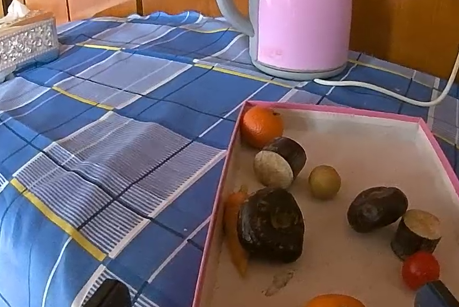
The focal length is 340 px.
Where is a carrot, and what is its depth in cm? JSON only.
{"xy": [233, 203], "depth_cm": 23.5}
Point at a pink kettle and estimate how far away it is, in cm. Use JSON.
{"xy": [297, 24], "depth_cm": 41.3}
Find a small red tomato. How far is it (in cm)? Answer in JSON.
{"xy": [420, 268], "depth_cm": 20.0}
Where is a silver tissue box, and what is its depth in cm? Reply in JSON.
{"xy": [4, 47], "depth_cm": 44.7}
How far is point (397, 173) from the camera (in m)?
0.307
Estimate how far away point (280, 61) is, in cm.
44.5
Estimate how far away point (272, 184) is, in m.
0.278
